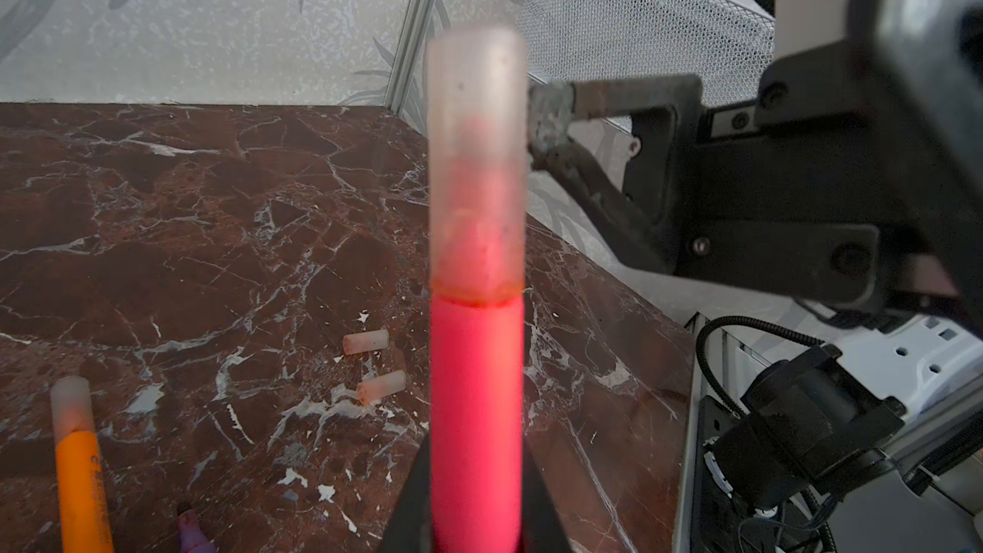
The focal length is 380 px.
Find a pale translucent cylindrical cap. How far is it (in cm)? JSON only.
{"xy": [71, 398], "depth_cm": 21.3}
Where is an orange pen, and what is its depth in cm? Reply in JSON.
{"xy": [86, 529], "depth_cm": 17.8}
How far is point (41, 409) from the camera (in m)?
0.21
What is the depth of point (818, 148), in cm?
11.3
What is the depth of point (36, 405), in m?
0.21
